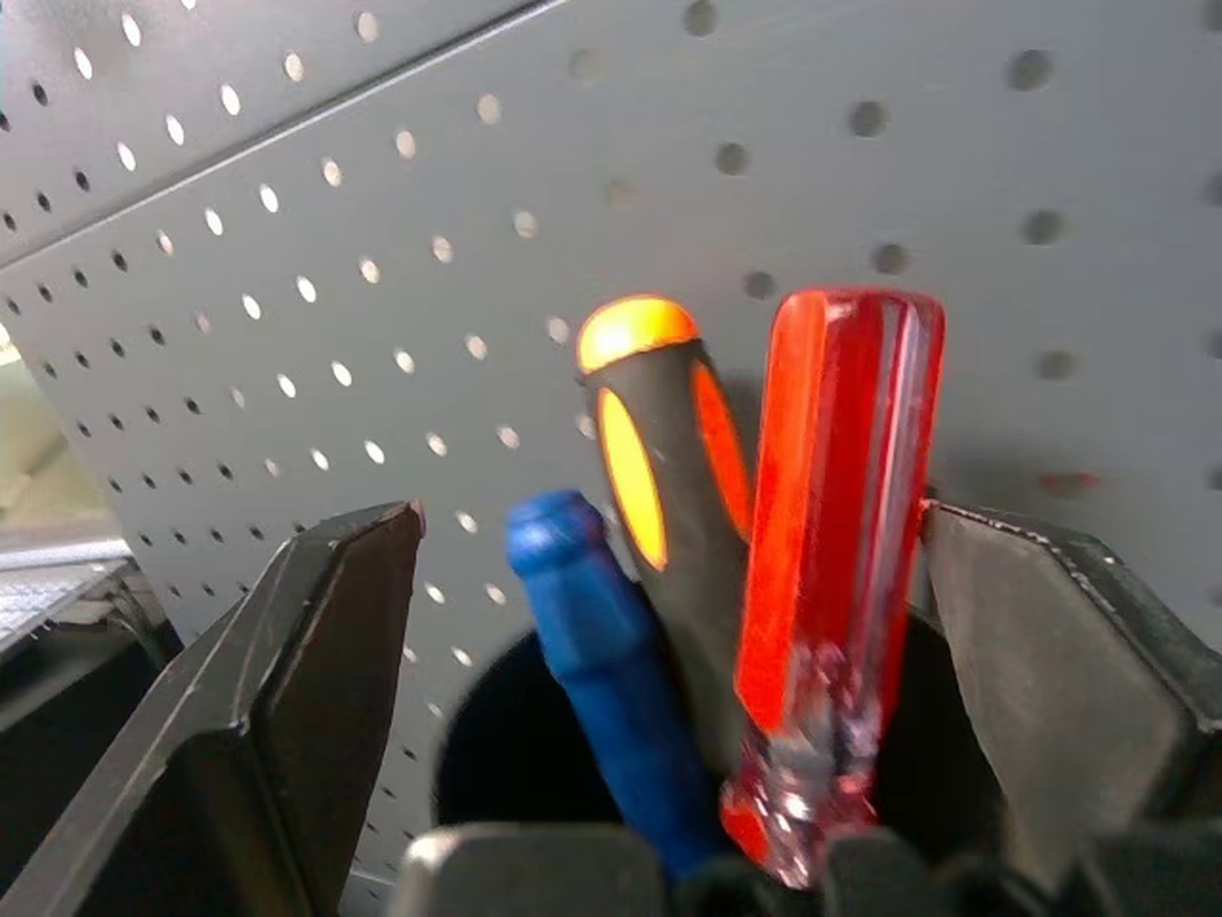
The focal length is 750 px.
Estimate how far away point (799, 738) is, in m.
0.109
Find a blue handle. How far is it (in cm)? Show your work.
Pixel: (600, 639)
Opposite edges: (573, 704), (662, 660)
Size in pixels = sqrt((662 - 573)^2 + (704 - 660)^2) = 99 px
True size: about 1.9 cm
Depth = focal length * true size / size in pixels = 750 * 1.9 / 99 = 14.4 cm
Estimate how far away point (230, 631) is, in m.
0.069
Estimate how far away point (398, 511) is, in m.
0.097
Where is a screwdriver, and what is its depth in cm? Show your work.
Pixel: (854, 354)
Opposite edges: (747, 577), (904, 596)
Size in pixels = sqrt((904 - 747)^2 + (596 - 577)^2) = 158 px
True size: about 2.3 cm
Depth = focal length * true size / size in pixels = 750 * 2.3 / 158 = 10.9 cm
